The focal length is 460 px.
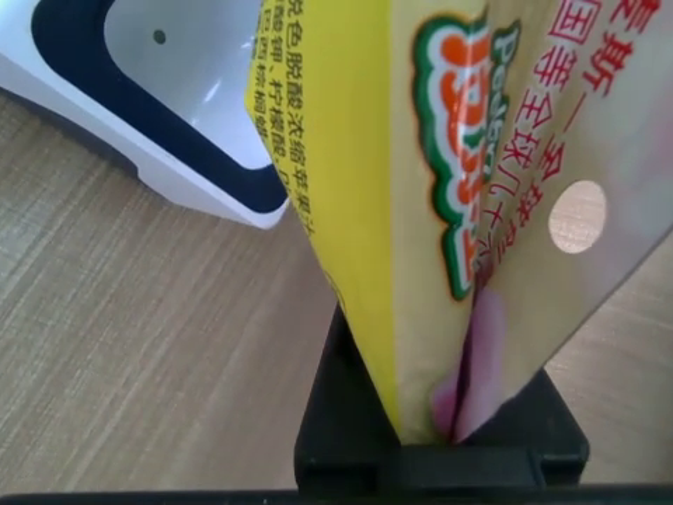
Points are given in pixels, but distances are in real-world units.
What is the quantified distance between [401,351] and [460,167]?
0.027m

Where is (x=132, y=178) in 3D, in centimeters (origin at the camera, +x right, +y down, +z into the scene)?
(-8.6, -3.1, 19.8)

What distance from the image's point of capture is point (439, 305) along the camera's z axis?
0.060 m

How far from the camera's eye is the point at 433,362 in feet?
0.211

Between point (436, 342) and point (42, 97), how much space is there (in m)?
0.159

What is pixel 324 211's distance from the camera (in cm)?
6.3

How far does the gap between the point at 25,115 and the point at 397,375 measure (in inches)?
6.76

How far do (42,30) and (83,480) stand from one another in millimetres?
193

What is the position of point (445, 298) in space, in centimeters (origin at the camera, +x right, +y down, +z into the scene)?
(1.4, 0.6, 6.0)

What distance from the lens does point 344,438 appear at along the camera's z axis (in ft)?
0.227

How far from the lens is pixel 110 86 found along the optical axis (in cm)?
15.4

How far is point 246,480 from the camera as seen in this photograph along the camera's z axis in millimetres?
298

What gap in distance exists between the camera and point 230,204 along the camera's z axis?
17.5 cm

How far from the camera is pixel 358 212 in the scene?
5.8 centimetres

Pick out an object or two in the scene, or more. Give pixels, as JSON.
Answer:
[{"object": "snack packet", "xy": [508, 183]}, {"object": "scanner", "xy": [159, 114]}]
